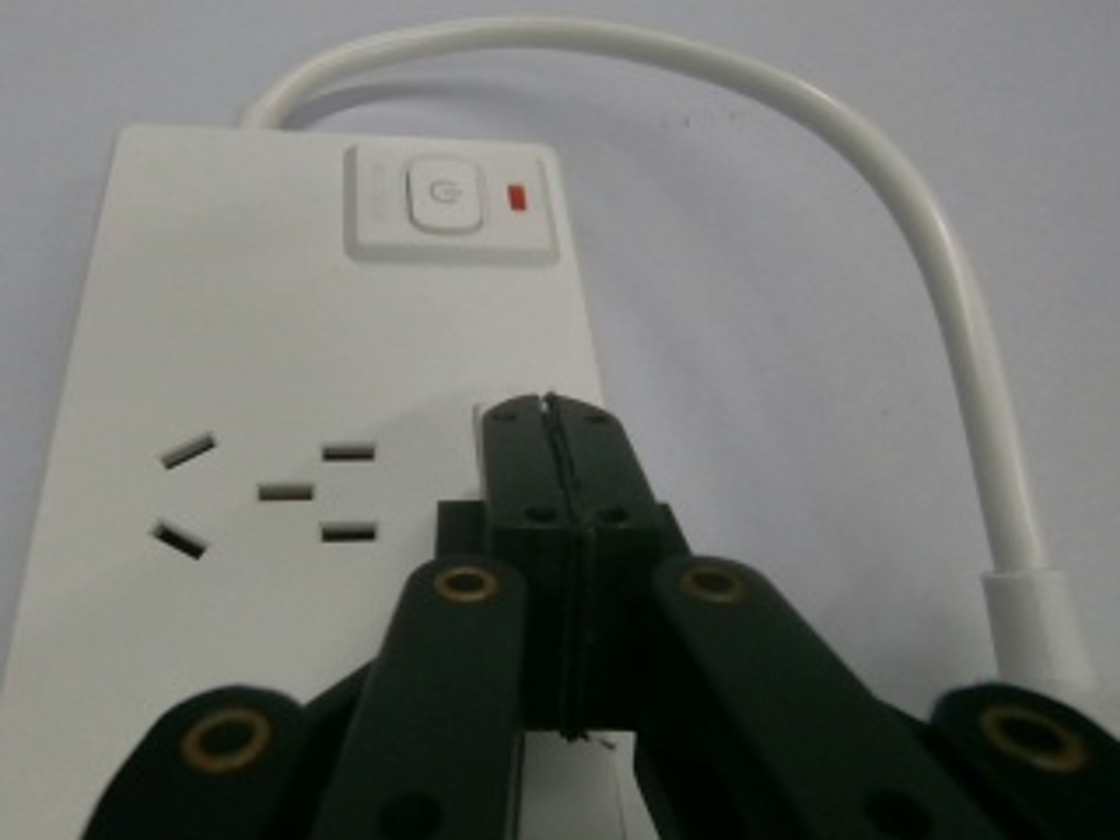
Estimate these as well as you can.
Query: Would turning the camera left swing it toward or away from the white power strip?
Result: Toward
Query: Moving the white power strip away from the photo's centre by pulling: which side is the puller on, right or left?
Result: Left
